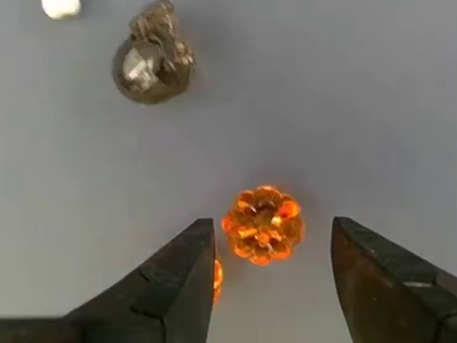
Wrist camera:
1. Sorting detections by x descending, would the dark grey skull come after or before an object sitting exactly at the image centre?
after
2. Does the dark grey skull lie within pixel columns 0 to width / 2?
yes
